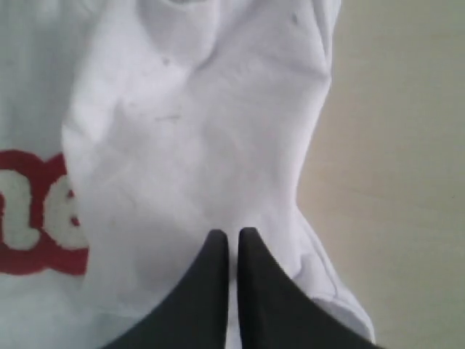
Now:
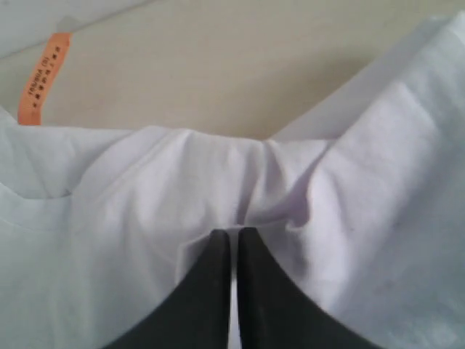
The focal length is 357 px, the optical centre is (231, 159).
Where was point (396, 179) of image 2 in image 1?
out of view
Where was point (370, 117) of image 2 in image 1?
out of view
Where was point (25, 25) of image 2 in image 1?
out of view
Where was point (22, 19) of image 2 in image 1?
out of view
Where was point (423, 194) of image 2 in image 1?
out of view
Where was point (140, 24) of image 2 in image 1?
out of view
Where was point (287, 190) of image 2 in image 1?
out of view
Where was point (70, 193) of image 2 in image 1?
out of view
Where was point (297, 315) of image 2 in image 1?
on the gripper
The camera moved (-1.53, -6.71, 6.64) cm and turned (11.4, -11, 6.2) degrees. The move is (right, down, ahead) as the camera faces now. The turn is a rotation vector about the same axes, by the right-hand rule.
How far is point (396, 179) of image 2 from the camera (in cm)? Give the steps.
Same point in image 1: out of view, so can't triangulate
Depth ≈ 11.8 cm
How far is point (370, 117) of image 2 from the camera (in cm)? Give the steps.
Same point in image 1: out of view, so can't triangulate
Depth ≈ 12.2 cm
